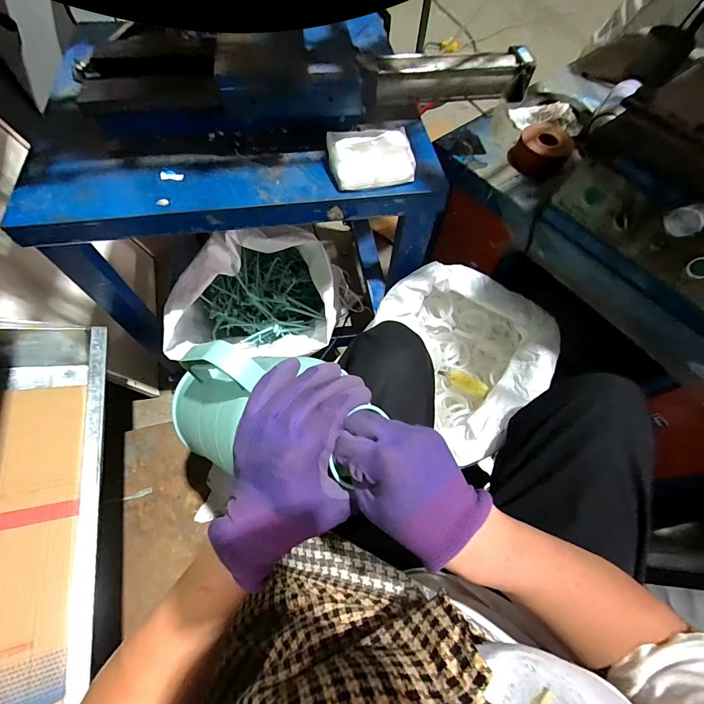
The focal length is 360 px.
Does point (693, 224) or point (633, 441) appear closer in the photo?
point (633, 441)

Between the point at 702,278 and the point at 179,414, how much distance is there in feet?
2.458

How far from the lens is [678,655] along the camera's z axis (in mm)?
258

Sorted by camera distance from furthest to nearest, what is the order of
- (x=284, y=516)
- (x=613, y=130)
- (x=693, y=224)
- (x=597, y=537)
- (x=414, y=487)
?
(x=613, y=130) > (x=693, y=224) > (x=597, y=537) > (x=284, y=516) > (x=414, y=487)

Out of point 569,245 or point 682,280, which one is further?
point 569,245

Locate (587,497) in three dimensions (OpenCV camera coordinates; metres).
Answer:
(0.264, 0.164, 0.399)

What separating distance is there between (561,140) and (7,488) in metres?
1.214

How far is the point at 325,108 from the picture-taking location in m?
0.519

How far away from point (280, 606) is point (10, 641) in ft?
1.809

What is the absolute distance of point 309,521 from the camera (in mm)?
272

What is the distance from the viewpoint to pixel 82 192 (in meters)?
0.516

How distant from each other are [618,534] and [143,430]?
938 mm

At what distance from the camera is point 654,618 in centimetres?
28.6

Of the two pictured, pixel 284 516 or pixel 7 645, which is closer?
pixel 284 516

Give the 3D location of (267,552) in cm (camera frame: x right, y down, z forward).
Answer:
(-6.2, 14.7, 26.1)

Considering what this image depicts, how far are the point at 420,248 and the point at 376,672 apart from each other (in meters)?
0.614

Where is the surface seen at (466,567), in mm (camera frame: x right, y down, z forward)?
(79, 149, 246)

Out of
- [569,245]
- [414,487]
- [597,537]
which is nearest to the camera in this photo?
[414,487]

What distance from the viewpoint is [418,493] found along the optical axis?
236 millimetres

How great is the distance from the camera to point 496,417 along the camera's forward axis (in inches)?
24.68

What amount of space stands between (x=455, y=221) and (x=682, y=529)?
875mm

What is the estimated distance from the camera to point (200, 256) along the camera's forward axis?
773mm

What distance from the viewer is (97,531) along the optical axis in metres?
0.566
